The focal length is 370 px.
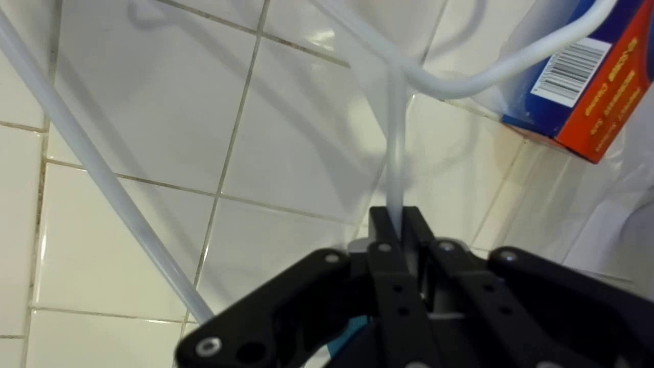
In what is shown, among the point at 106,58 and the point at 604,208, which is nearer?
the point at 106,58

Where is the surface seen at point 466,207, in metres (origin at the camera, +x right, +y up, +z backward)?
(0.116, -0.018, -0.319)

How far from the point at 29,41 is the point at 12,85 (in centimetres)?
2.8

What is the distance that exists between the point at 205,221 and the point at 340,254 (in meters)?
0.175

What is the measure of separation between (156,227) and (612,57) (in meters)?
0.313

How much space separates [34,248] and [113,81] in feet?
0.422

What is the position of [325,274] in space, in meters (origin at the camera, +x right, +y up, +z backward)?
(-0.001, -0.026, -0.112)

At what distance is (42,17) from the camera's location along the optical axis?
20.3 centimetres

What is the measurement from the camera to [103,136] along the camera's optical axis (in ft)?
0.767

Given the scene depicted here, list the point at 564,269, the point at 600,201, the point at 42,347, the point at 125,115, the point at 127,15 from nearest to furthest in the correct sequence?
the point at 564,269, the point at 127,15, the point at 125,115, the point at 42,347, the point at 600,201

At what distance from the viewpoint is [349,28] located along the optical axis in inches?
9.38

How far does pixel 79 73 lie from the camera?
217 mm

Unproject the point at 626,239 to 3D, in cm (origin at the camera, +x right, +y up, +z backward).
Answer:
(29.0, -5.1, -36.7)

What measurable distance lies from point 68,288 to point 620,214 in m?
0.480

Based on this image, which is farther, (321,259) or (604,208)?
(604,208)

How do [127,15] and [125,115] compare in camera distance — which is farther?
[125,115]

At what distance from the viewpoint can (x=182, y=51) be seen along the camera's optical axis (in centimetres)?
22.4

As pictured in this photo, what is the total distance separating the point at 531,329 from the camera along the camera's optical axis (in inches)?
3.18

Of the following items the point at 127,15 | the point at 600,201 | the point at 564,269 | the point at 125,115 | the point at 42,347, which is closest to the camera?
the point at 564,269

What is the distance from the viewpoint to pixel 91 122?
0.752ft

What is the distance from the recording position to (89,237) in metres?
0.258

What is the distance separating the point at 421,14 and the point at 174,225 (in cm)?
22.3

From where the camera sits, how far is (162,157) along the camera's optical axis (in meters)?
0.247
